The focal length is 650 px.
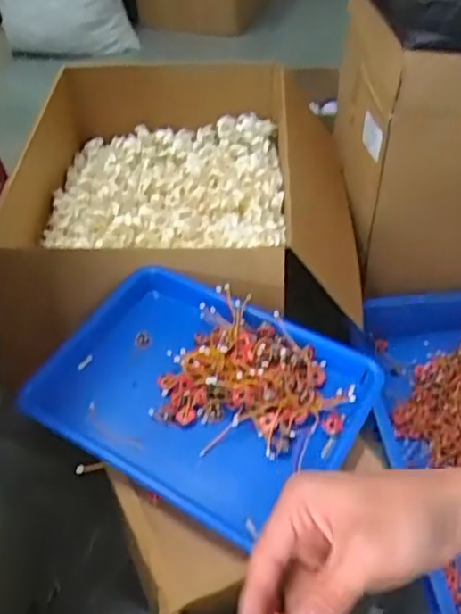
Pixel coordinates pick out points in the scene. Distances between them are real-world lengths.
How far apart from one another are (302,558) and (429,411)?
73.2 centimetres

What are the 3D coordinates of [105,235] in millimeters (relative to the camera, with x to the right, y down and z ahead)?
(-208, -120, 1068)

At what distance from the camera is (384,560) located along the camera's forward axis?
337mm

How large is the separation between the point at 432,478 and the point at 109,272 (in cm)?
56.4

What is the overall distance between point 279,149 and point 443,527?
1025mm

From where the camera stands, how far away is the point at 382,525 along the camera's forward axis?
341 mm

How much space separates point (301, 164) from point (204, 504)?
0.793m

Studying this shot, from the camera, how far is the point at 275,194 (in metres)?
1.160

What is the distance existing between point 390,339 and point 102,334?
57.4cm

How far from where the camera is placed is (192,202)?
47.28 inches

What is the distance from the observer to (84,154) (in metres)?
1.255

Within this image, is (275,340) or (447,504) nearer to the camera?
(447,504)

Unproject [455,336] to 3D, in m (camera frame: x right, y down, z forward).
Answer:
(0.393, 0.050, 1.146)

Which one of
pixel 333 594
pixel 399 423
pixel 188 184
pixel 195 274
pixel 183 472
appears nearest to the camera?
pixel 333 594

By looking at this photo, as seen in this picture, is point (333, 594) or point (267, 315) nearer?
point (333, 594)

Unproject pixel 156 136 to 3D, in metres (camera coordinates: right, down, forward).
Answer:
(-0.145, -0.334, 1.253)

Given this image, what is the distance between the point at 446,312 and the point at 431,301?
3.5 cm

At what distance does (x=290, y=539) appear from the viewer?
35.1cm

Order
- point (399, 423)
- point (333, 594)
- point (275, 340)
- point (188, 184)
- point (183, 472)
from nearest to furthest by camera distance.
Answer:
point (333, 594) → point (183, 472) → point (275, 340) → point (399, 423) → point (188, 184)

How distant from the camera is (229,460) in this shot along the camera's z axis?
0.661 metres

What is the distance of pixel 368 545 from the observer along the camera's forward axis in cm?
33.6

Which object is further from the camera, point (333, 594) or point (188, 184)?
point (188, 184)

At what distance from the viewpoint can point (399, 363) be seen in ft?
3.665
